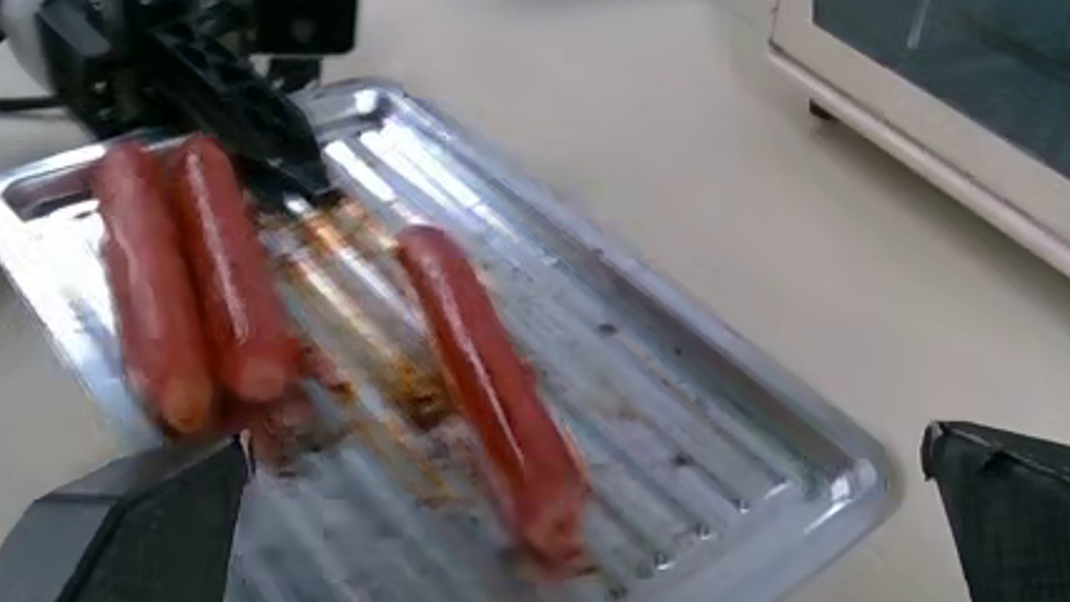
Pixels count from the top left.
To fit around the sausage @ (532, 465), the fingers should spread two centimetres.
From the look of it, the sausage @ (532, 465) is twenty-three centimetres from the camera.
